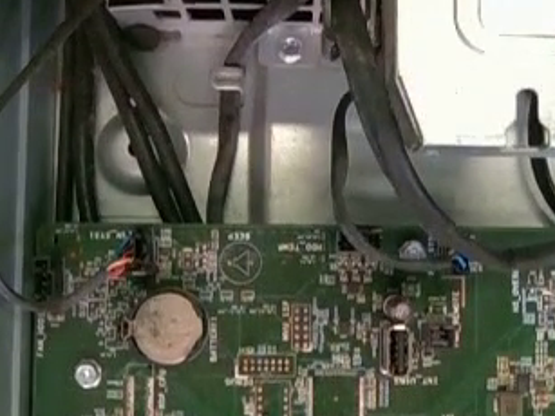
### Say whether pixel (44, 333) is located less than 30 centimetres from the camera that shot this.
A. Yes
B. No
A.

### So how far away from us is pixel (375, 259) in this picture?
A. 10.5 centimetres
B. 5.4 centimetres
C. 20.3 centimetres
C.

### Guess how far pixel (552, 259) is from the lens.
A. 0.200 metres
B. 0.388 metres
A.

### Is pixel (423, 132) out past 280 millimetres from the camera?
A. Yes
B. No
B.

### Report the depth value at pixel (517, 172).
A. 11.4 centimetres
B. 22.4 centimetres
B.

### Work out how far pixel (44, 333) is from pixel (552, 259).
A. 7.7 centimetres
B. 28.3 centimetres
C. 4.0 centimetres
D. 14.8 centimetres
D.

